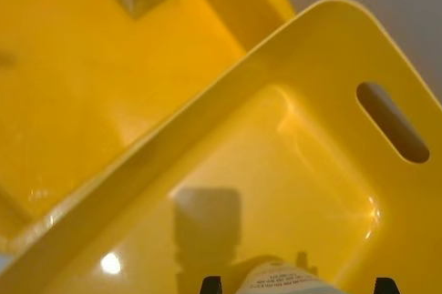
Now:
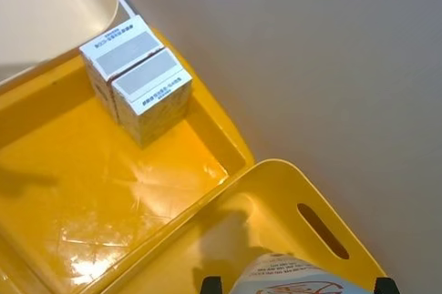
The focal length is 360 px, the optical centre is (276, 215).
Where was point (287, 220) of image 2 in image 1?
[336, 119]
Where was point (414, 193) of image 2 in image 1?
out of view
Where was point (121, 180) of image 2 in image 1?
[108, 63]
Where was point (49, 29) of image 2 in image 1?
out of view
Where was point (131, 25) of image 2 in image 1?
out of view
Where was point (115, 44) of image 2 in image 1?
out of view
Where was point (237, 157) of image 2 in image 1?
[271, 21]
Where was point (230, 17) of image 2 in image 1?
out of view
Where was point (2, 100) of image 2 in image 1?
out of view
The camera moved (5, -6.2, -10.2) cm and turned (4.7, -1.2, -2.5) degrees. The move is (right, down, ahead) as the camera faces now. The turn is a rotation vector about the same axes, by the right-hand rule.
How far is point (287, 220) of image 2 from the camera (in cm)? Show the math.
Match in image 1: (336, 119)
Lens distortion: small
Corrected for the turn = (336, 119) rotated by (-4.7, 1.2, 2.5) degrees = (346, 153)
Shift in y = 153 - 220 = -67 px
Pixels from centre = 153 - 215 = -62 px
Depth = (focal length * move down - pixels from centre * move ahead) / shift = (360 * (-6.2) - (-62) * (-10.2)) / (-67) = (-2232 - 632.4) / (-67) = -2864.4 / (-67) = 42.8 cm
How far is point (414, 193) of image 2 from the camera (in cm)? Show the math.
Match in image 1: out of view, so can't triangulate
Estimated depth: about 26.0 cm
